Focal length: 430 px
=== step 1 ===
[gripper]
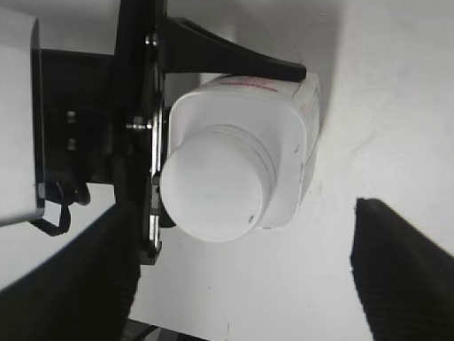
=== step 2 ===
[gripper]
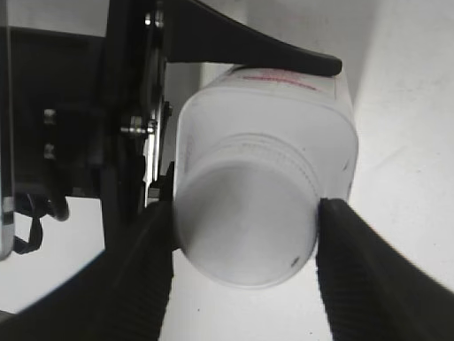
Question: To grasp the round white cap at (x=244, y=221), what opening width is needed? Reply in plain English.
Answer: Something like 3.8 cm.

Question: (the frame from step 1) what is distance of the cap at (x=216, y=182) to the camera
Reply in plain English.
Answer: Its depth is about 15.6 cm.

